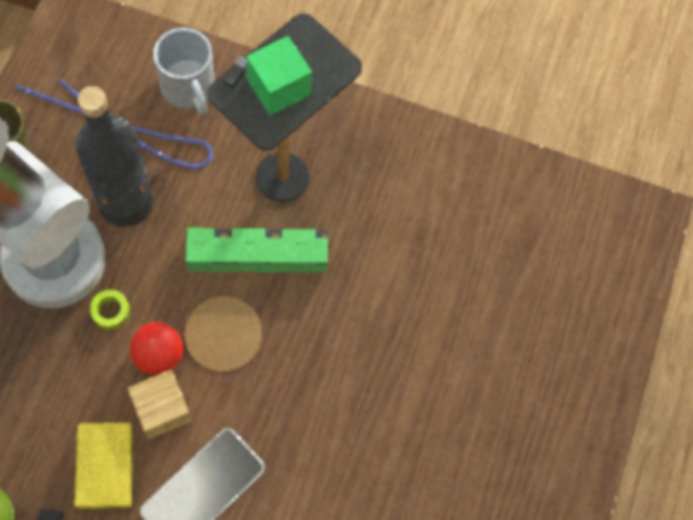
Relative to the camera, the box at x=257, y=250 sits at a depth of 1.40 metres.
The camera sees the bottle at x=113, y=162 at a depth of 1.26 metres.
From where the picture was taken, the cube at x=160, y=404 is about 1.31 metres away.
